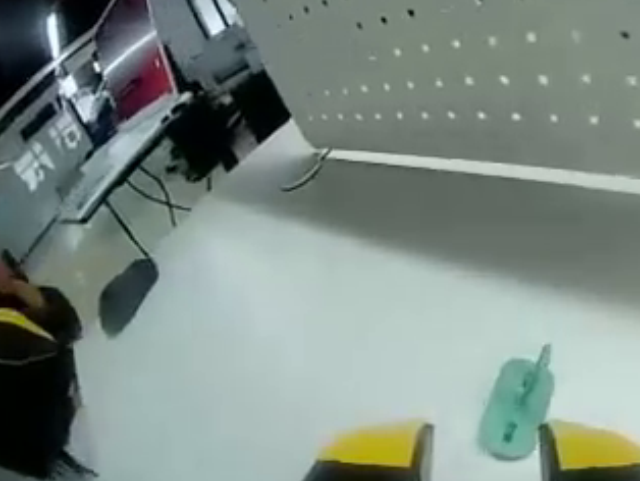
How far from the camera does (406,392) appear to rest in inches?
7.92

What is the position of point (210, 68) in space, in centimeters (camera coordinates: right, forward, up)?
(-122.6, 410.2, 167.4)

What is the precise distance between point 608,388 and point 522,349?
4.6cm

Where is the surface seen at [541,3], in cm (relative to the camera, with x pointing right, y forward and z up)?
(9.9, 16.7, 11.8)

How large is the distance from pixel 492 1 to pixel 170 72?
56.4 centimetres

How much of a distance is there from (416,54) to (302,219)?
0.590 feet

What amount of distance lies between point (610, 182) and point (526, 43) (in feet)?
0.337

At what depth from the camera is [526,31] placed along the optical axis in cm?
18.5

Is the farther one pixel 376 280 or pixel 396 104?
pixel 396 104

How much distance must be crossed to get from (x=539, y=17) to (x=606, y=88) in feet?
0.168

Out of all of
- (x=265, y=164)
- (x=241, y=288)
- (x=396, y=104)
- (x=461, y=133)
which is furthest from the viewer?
(x=265, y=164)

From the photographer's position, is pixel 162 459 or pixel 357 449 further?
pixel 162 459

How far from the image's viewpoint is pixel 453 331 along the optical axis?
211 mm

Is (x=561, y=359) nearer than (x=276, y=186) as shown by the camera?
Yes

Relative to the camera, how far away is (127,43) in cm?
67.8

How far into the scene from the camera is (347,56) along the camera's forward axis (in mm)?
310

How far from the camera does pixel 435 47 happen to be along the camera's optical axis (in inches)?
9.49

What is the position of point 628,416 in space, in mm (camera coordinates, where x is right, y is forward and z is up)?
(114, 127, -74)

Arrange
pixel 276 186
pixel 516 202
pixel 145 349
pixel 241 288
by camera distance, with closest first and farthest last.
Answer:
1. pixel 516 202
2. pixel 241 288
3. pixel 145 349
4. pixel 276 186

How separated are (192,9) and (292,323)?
651.3 cm

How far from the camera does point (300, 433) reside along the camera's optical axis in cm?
22.0

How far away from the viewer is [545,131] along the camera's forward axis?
223 millimetres

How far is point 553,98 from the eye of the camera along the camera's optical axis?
0.663 feet
